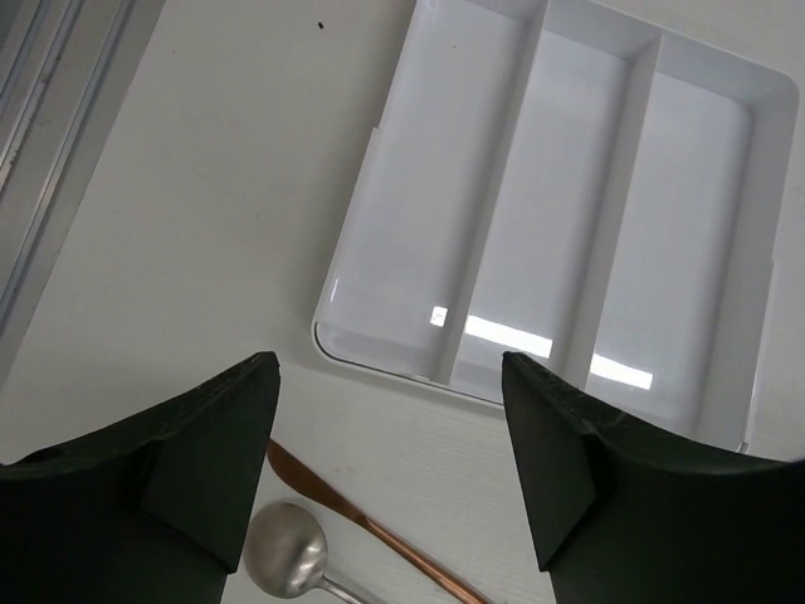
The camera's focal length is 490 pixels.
- what sideways move puts the gripper in line with the copper knife seen at (365, 522) in cm?
= left 1.9
- Find the left/right offset of the silver spoon seen at (283, 554) relative to the tips of the gripper. Report lengths in cm.
= left 6.5
- What forward advance puts the fingertips level with the copper knife seen at (365, 522) in cm? Leave out the unit.
= 0.5
